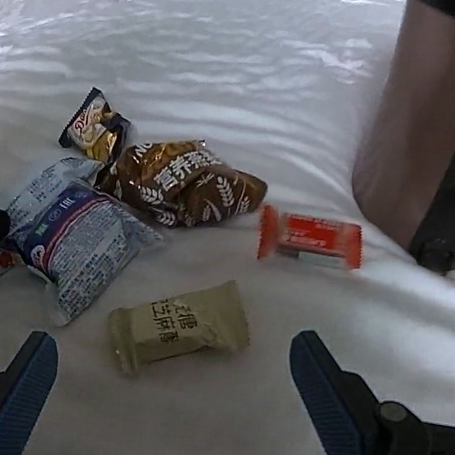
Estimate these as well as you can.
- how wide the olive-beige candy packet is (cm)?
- Approximately 3 centimetres.
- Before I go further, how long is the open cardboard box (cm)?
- I'd need a view that shows the open cardboard box, and this one doesn't.
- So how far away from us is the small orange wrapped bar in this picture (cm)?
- That's 20 centimetres.
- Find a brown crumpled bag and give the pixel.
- column 184, row 186
